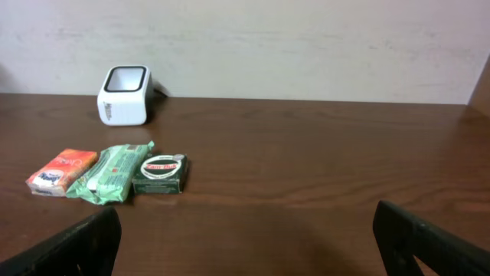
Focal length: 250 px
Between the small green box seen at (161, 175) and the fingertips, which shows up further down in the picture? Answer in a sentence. In the picture, the fingertips appear further down.
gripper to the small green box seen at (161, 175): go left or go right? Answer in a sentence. For the small green box, it's left.
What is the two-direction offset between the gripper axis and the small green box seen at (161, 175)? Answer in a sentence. It's 0.109 m left and 0.111 m down.
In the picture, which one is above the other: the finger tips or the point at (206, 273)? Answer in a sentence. The finger tips appear above the point at (206, 273) in the picture.
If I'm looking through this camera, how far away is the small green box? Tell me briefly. Roughly 0.328 m from the viewpoint.
